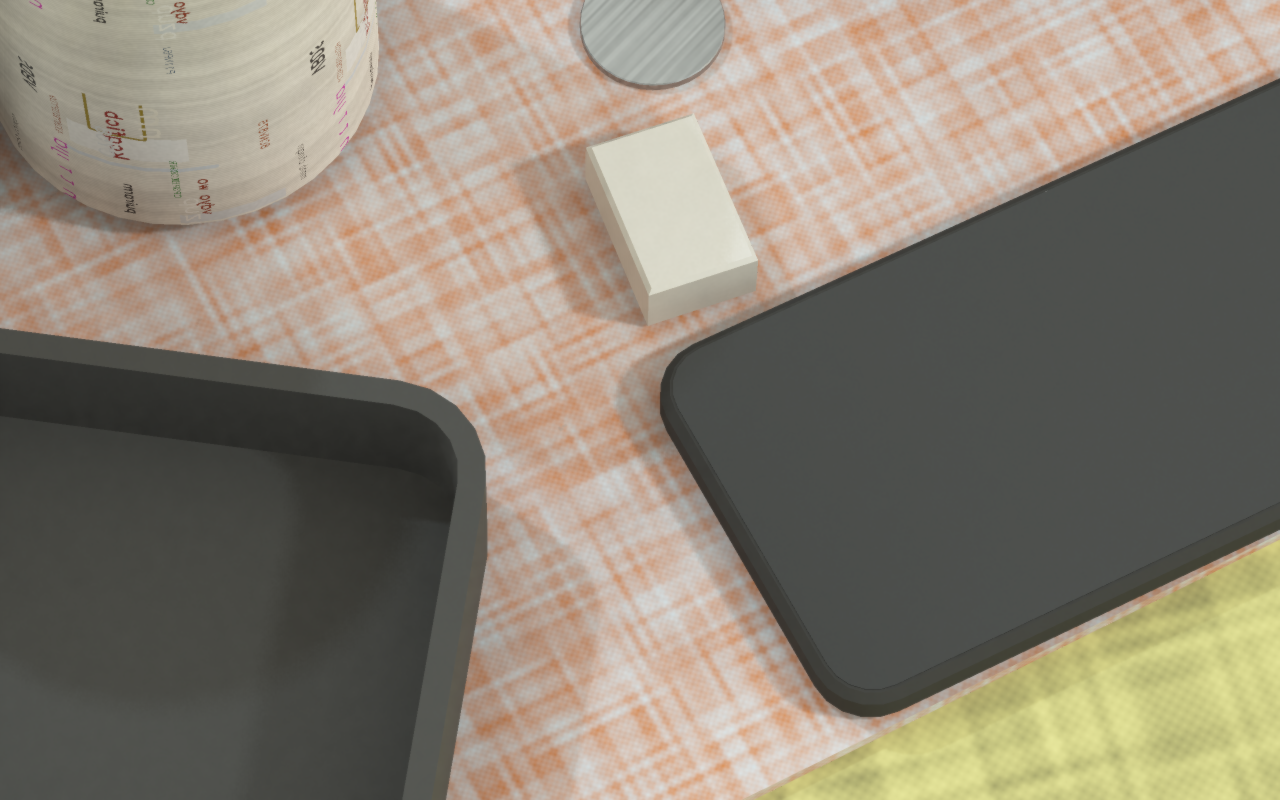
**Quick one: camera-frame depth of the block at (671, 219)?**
Around 823 mm.

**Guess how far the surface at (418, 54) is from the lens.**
The camera is 851 mm from the surface at (418, 54).

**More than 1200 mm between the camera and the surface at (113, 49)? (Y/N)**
N

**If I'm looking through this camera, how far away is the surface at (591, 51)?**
Around 849 mm.

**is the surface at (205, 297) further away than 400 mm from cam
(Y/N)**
Y

